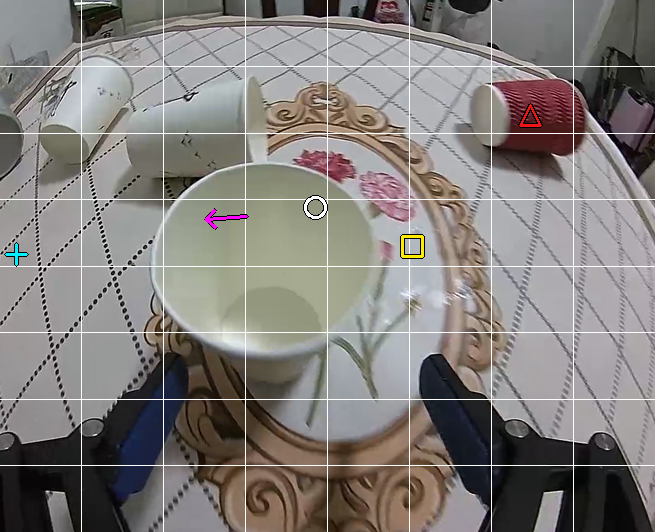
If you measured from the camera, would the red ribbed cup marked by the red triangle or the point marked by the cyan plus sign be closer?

the point marked by the cyan plus sign

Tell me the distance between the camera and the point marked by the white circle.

133 mm

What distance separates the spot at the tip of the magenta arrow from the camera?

127 mm

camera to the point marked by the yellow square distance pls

224 mm

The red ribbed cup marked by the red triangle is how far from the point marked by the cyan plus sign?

454 mm

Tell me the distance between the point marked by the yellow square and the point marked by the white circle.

110 mm

